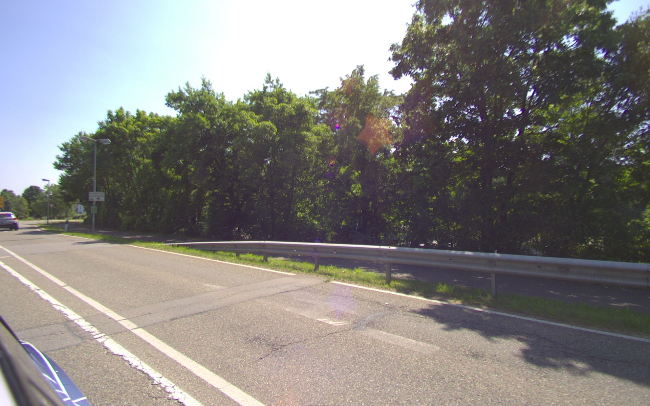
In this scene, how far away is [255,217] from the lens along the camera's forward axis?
799 inches

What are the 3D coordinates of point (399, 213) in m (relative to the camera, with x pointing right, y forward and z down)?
(3.23, 13.75, 0.47)

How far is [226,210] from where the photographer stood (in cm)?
2022

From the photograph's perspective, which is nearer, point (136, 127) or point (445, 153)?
point (445, 153)

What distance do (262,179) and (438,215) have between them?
30.3 ft

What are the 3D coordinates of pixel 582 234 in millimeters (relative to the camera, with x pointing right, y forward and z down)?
(6895, 8864, 826)

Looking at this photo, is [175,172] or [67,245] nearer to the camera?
[67,245]

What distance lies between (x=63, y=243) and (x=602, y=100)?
65.8 feet

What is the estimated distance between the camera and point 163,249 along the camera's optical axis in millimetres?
11791

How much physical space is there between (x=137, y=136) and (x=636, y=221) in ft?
109

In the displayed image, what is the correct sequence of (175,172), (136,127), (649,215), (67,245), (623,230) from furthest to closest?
(136,127) → (175,172) → (67,245) → (649,215) → (623,230)

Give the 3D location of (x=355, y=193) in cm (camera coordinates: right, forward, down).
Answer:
(158, 1492, -36)

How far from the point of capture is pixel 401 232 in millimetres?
15368

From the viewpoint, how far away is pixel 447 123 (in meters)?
11.2

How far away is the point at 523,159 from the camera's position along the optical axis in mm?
10133

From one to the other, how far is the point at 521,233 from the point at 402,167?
6.27 m

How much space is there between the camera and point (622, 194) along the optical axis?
8628 mm

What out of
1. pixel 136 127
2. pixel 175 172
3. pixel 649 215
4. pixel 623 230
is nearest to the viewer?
pixel 623 230

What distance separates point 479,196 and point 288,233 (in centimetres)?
987

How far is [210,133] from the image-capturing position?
20236mm

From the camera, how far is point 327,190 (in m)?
15.1

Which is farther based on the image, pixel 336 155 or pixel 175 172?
pixel 175 172

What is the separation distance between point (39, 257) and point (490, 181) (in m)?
14.4
